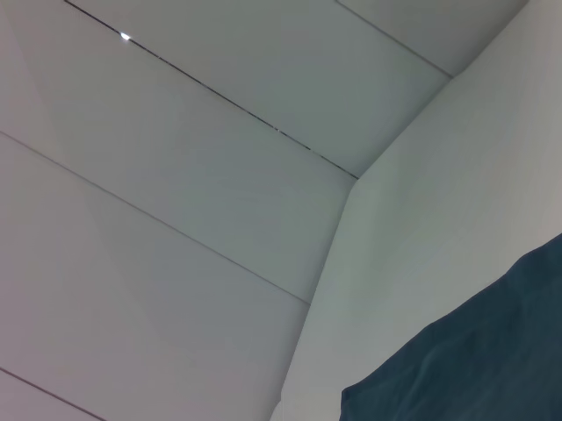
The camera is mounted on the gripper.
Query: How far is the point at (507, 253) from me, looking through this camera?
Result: About 53.9 centimeters.
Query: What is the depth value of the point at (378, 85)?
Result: About 110.2 centimeters.
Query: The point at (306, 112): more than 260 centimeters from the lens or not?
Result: No.
